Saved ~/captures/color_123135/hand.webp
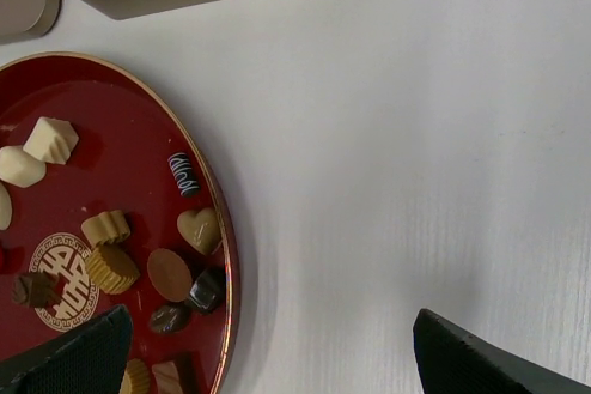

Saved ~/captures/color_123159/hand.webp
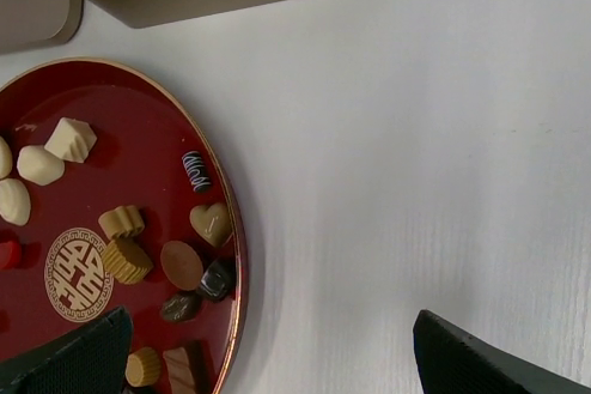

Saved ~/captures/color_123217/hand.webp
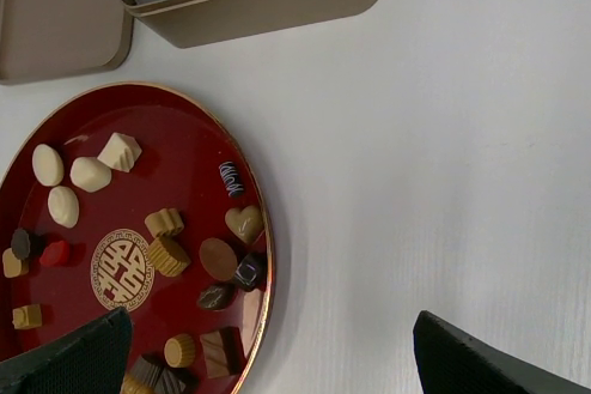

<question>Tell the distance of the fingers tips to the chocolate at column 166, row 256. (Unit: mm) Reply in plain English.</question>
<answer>About 209 mm from the chocolate at column 166, row 256.</answer>
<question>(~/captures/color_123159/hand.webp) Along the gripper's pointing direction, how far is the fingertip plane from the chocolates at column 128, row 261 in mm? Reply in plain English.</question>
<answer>108 mm.</answer>
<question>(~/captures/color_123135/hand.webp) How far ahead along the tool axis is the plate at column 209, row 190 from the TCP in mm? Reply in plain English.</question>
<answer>That'd be 127 mm.</answer>
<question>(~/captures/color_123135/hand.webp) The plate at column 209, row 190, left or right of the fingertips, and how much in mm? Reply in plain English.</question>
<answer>About 39 mm to the left.</answer>
